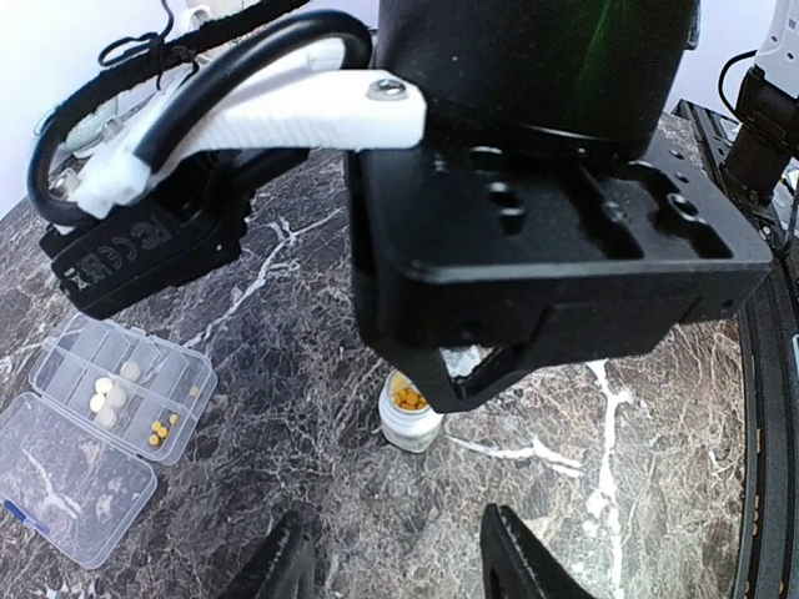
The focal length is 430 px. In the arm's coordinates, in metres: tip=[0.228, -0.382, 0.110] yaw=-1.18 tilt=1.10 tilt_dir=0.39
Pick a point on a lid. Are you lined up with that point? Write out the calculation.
Lid: pixel (73, 487)
Spot straight below the gripper: (399, 560)
Error right in the image ≈ -0.185 m
Error up in the image ≈ 0.018 m
Image right, in the arm's axes = (cos(yaw), sin(yaw)) = (cos(-1.18), sin(-1.18)) = (0.381, -0.925)
Image up, in the arm's axes = (-sin(yaw), cos(yaw)) = (0.925, 0.381)
Move = error right · image right + error up · image up = -0.185 · (0.381, -0.925) + 0.018 · (0.925, 0.381) = (-0.054, 0.178) m
Target = tip + move = (0.228, -0.382) + (-0.054, 0.178) = (0.174, -0.204) m
Distance to move = √((-0.054)² + 0.178²) = 0.186 m
Lined up (within 0.02 m)? 0.186 ≥ 0.02, so no
